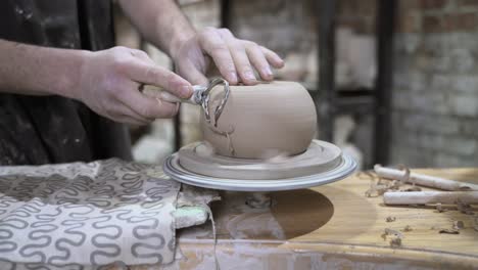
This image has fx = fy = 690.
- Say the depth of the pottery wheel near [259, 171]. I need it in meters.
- Roughly 0.931 meters from the viewpoint.
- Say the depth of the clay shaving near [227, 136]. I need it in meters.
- Roughly 0.995 meters from the viewpoint.
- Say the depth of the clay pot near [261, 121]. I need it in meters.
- Roughly 0.982 meters from the viewpoint.
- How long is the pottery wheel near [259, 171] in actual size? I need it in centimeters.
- Approximately 26.3 centimeters.
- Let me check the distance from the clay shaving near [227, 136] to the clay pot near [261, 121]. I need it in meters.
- Just about 0.056 meters.
